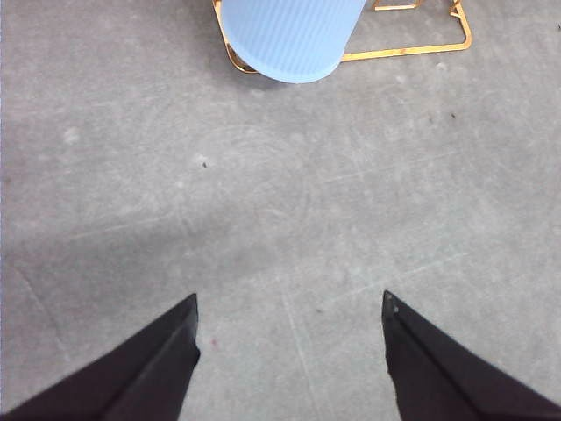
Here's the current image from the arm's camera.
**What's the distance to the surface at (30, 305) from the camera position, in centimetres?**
Roughly 21.7 centimetres.

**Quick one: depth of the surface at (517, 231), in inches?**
About 13.1 inches.

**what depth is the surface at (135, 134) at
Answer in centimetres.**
The depth is 25.9 centimetres.

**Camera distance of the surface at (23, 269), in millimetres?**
The surface at (23, 269) sits about 221 millimetres away.

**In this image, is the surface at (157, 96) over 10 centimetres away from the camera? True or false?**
true

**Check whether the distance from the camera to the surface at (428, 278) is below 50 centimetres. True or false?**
true

